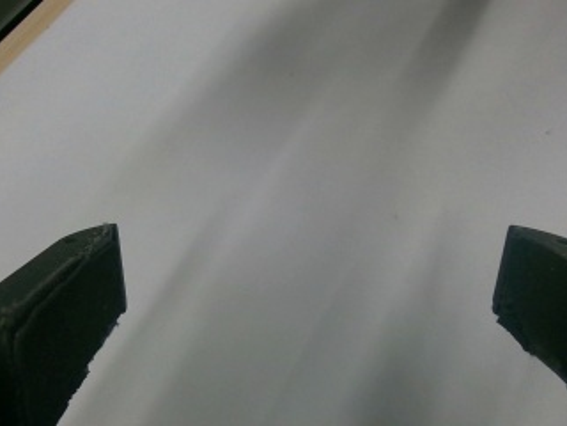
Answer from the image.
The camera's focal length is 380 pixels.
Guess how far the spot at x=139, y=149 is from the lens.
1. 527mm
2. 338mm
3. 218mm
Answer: 3
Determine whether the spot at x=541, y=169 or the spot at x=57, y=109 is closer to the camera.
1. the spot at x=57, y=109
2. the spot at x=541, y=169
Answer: 2
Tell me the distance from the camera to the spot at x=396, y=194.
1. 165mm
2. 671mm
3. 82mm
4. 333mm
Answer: 1
